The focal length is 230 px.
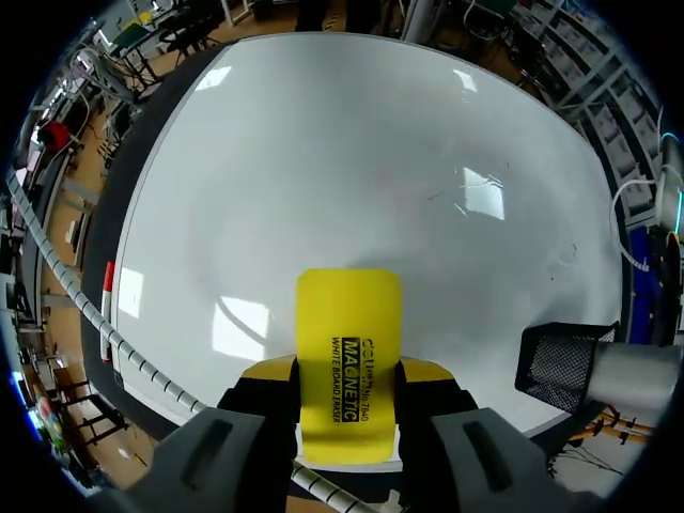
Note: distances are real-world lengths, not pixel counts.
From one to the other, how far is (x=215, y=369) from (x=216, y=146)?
8.69 inches

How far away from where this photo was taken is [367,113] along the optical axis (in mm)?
199

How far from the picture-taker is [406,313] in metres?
0.173

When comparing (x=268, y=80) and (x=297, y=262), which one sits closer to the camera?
(x=297, y=262)

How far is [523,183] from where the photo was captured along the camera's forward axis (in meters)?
0.198

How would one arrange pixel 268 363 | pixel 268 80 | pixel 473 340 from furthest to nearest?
pixel 268 80 > pixel 473 340 > pixel 268 363

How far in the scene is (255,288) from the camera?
17.1 centimetres

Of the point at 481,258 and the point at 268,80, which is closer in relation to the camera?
the point at 481,258

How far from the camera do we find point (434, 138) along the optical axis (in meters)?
0.198

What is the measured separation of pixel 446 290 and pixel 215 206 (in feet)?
0.719

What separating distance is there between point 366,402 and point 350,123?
229 mm

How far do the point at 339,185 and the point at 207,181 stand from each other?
132mm

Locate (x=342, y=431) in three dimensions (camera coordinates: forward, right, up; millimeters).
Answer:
(83, -2, -78)

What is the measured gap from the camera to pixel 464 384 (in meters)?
0.166

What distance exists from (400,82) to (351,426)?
33.1 centimetres

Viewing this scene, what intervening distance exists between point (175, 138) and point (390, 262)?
0.295 m

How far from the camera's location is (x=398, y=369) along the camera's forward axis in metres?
0.089

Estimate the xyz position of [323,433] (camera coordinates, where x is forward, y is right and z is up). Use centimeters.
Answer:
(8.2, -1.1, -8.0)

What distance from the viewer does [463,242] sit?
0.603ft

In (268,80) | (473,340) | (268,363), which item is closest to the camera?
(268,363)

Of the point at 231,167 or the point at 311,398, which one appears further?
the point at 231,167

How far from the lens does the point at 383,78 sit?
0.210m

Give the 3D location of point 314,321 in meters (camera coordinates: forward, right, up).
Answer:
(0.091, -0.014, -0.025)
